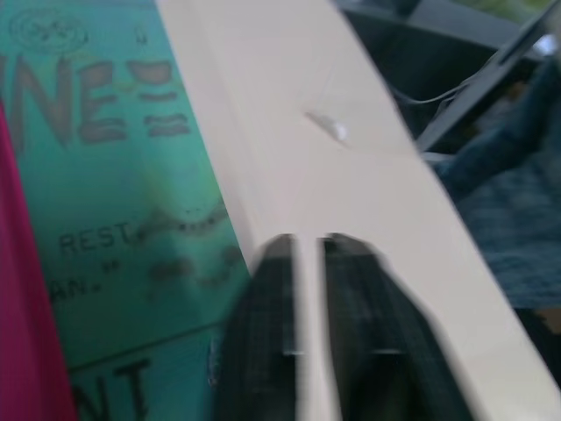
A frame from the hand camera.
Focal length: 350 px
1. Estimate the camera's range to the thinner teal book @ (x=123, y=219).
10.1 cm
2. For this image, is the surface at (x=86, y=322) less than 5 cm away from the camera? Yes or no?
no
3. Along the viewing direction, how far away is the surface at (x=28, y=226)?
9.2 cm
